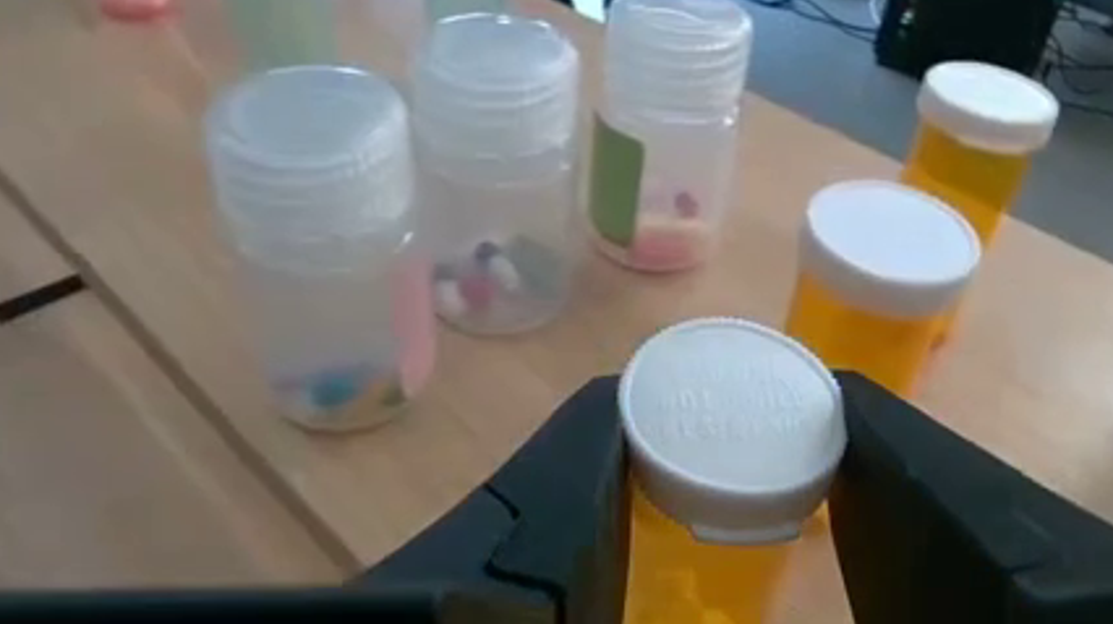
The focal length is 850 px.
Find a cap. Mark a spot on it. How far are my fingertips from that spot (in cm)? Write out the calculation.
Where the fingertips would meet: pixel (734, 410), depth: about 10.9 cm
Cap: pixel (986, 105), depth: about 16.1 cm
Forward = object depth - fingertip depth = 16.1 - 10.9 = 5.2 cm
Right of the fingertips: about 5.3 cm
Down from the fingertips: about -4.9 cm
Straight-line distance = sqrt(forward^2 + right^2 + down^2) = sqrt(5.2^2 + 5.3^2 + (-4.9)^2) = 8.9 cm
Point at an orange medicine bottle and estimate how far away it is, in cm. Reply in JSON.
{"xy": [730, 403], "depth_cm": 9.6}
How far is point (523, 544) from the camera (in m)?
0.064
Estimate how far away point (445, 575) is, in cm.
6.0
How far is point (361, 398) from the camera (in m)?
0.155
